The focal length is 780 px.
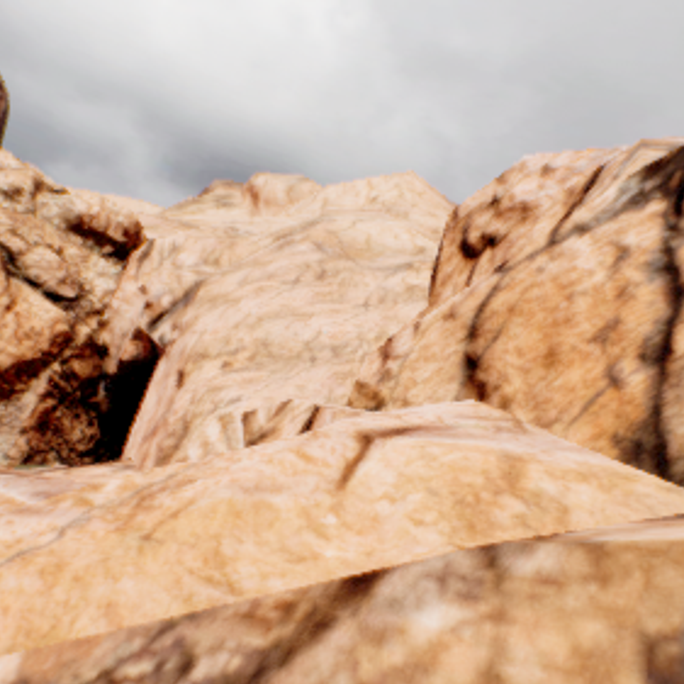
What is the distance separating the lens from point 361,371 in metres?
17.5

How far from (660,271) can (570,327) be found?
1582 millimetres

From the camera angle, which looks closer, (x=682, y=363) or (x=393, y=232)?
(x=682, y=363)

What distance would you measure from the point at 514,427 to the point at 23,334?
19491 mm

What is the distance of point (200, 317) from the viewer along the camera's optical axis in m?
21.8

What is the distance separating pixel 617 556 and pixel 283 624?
171 centimetres

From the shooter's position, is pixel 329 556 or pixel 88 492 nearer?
pixel 329 556

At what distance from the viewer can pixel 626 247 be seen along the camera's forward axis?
12.8 metres

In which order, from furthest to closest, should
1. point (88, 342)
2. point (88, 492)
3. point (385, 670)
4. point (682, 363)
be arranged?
point (88, 342) > point (88, 492) > point (682, 363) > point (385, 670)

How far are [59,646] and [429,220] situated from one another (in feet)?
93.9

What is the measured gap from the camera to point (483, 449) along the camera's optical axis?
1075 cm

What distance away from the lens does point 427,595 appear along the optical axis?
3707 millimetres

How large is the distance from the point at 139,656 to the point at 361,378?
13.0 metres

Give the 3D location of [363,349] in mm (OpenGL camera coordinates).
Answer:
(576, -259, -19154)

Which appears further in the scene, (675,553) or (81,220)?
(81,220)

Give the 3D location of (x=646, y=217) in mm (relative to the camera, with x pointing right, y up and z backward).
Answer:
(5038, 1989, -12907)

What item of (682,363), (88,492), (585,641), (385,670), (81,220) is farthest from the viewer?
(81,220)

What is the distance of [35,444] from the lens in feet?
88.3

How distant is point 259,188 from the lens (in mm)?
51627

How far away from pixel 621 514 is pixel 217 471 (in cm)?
578

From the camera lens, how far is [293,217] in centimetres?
3265

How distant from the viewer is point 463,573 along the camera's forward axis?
12.2 ft

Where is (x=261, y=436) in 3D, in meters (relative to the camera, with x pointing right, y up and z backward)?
(-1.58, -1.97, -15.58)
